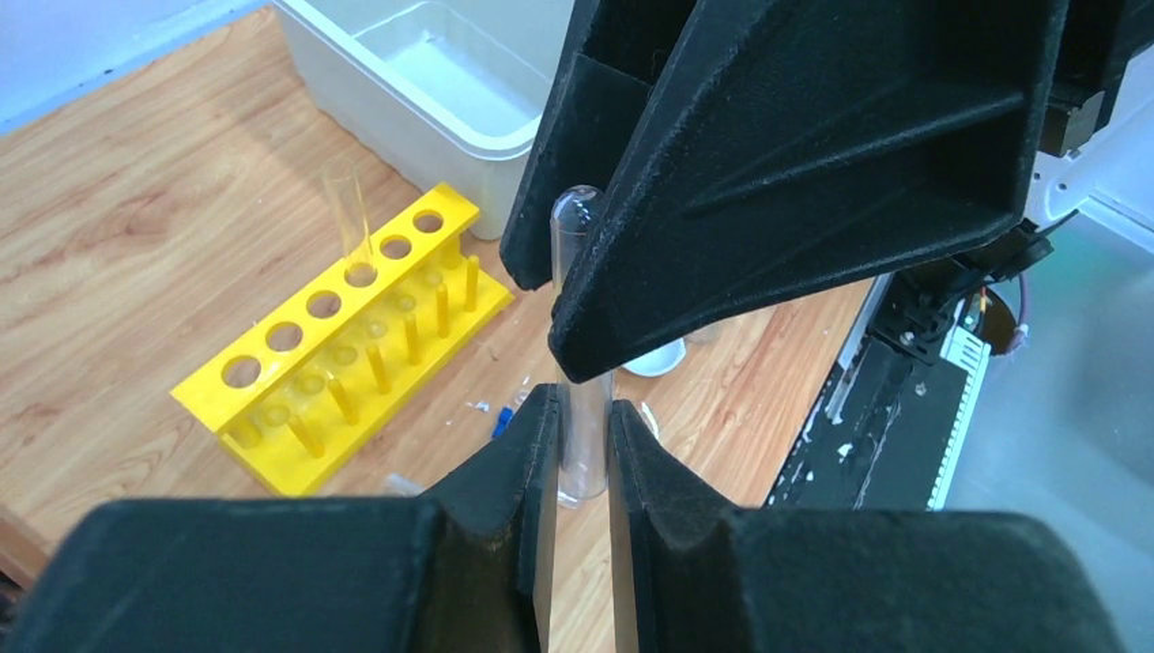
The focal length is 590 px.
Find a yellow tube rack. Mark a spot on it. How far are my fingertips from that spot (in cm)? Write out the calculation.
Where the fingertips would meet: at (584, 406), depth ≈ 14.9 cm
Yellow tube rack: at (319, 388), depth ≈ 43.2 cm
Forward = object depth - fingertip depth = 43.2 - 14.9 = 28.3 cm
Right of the fingertips ≈ -19.7 cm
Down from the fingertips ≈ 2.3 cm
Straight-line distance = sqrt(forward^2 + right^2 + down^2) = sqrt(28.3^2 + (-19.7)^2 + 2.3^2) = 34.6 cm
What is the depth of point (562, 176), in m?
0.11
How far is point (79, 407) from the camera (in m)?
0.41
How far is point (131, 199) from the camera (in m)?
0.49
